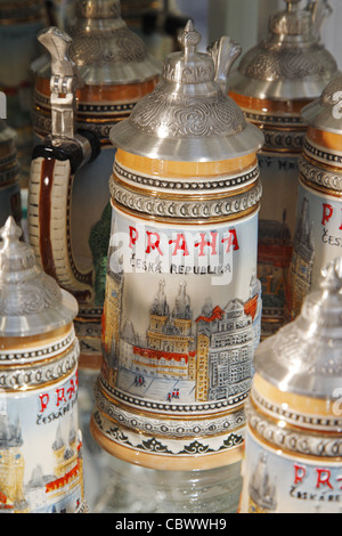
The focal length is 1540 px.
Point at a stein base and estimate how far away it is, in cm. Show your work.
Location: (167, 460)
Edge pixels: (94, 438), (238, 462)
Size in the image = √((238 − 94)² + (462 − 438)²) = 146 px
Physical size ≈ 9.0 cm
Depth = focal length × physical size / size in the image = 1540 × 9.0 / 146 = 94.9 cm
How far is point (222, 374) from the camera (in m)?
0.927
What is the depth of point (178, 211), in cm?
88.6
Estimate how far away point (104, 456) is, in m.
0.964
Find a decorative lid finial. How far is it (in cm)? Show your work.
Location: (189, 39)
Edge pixels: (189, 54), (190, 19)
Size in the image = √((190 − 189)² + (54 − 19)²) = 35 px
Physical size ≈ 2.0 cm
Depth = focal length × physical size / size in the image = 1540 × 2.0 / 35 = 88.0 cm
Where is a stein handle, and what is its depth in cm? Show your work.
Location: (59, 176)
Edge pixels: (59, 32), (59, 283)
Size in the image = 283 − 32 = 251 px
Physical size ≈ 15.8 cm
Depth = focal length × physical size / size in the image = 1540 × 15.8 / 251 = 96.9 cm
